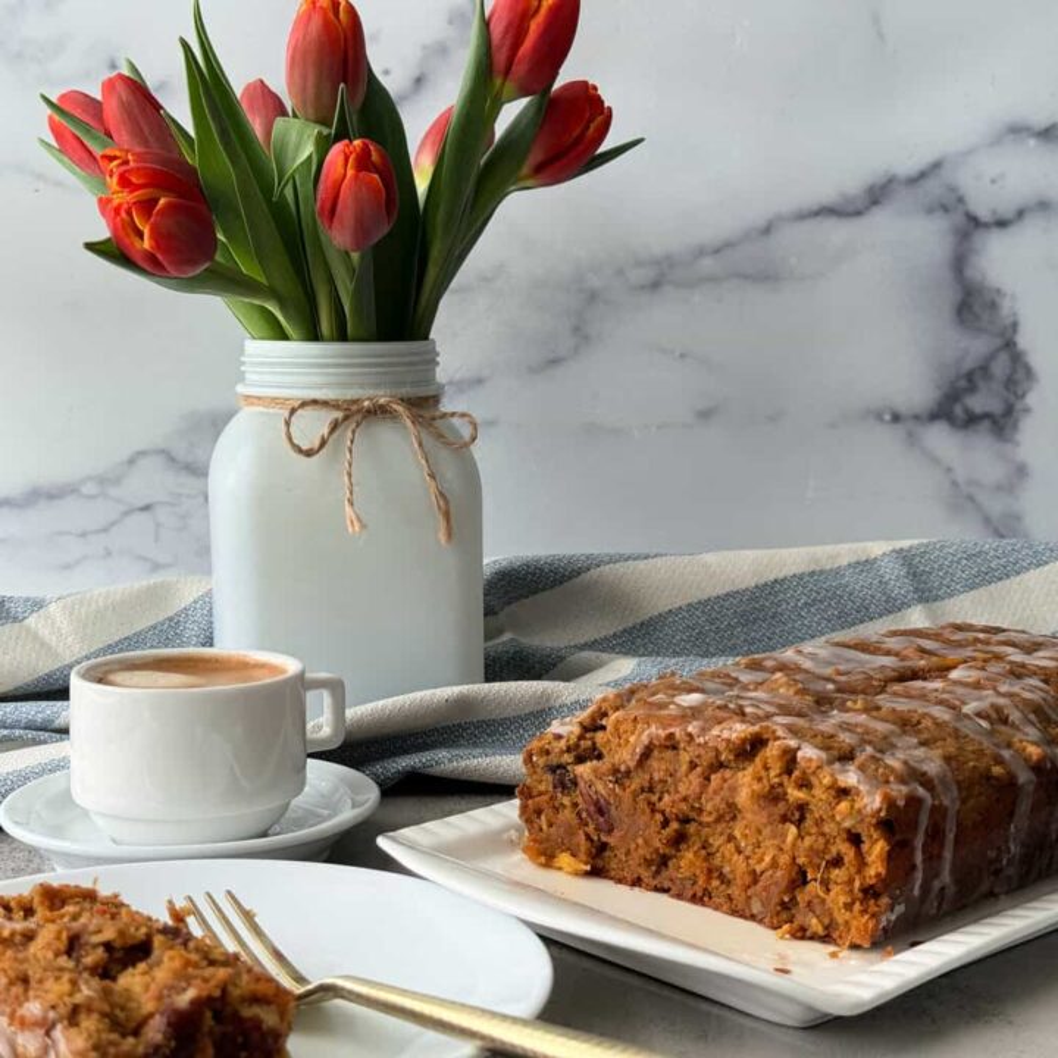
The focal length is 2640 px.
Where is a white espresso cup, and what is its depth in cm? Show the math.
Location: (194, 747)
Endpoints: (71, 764), (344, 726)
Span in pixels = √((344 − 71)² + (764 − 726)²) = 276 px
Physical span ≈ 9.1 cm
Depth = focal length × physical span ÷ span in pixels = 2640 × 9.1 ÷ 276 = 87.0 cm
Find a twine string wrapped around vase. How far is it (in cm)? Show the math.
Location: (375, 409)
Endpoints: (240, 400), (469, 447)
Span in pixels = √((469 − 240)² + (447 − 400)²) = 234 px
Physical span ≈ 9.1 cm
Depth = focal length × physical span ÷ span in pixels = 2640 × 9.1 ÷ 234 = 102.7 cm
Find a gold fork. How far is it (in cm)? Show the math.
Location: (404, 999)
Endpoints: (188, 911), (656, 1057)
Span in pixels = √((656 − 188)² + (1057 − 911)²) = 490 px
Physical span ≈ 13.0 cm
Depth = focal length × physical span ÷ span in pixels = 2640 × 13.0 ÷ 490 = 70.0 cm
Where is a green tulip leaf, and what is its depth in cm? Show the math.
Location: (244, 206)
Endpoints: (182, 41), (306, 338)
Span in pixels = √((306 − 182)² + (338 − 41)²) = 322 px
Physical span ≈ 12.2 cm
Depth = focal length × physical span ÷ span in pixels = 2640 × 12.2 ÷ 322 = 100.0 cm
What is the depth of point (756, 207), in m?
1.256
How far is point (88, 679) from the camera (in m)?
0.882
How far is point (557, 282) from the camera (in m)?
1.255
